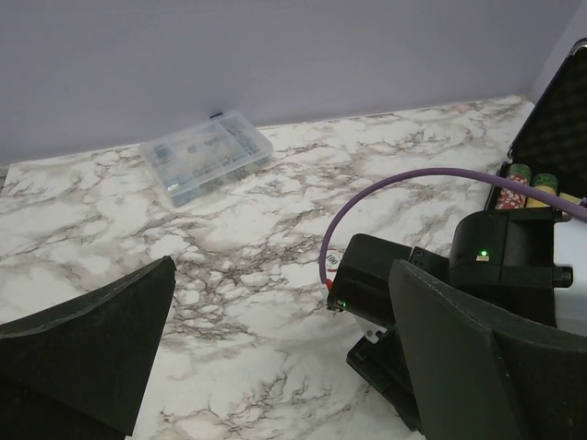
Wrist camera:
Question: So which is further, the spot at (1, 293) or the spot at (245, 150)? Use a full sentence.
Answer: In terms of distance to the camera, between the spot at (1, 293) and the spot at (245, 150) the larger belongs to the spot at (245, 150).

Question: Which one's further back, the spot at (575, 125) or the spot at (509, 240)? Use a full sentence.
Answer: Of the spot at (575, 125) and the spot at (509, 240), the one sitting further away is the spot at (575, 125).

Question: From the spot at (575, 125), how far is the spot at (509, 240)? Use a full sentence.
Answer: The distance separating the spot at (575, 125) and the spot at (509, 240) is roughly 0.499 meters.

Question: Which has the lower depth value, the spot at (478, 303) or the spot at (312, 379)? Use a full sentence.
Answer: Measured from the camera, the closer of the spot at (478, 303) and the spot at (312, 379) is the spot at (478, 303).

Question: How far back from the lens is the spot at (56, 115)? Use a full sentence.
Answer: From the look of it, the spot at (56, 115) is 0.619 meters from the camera.

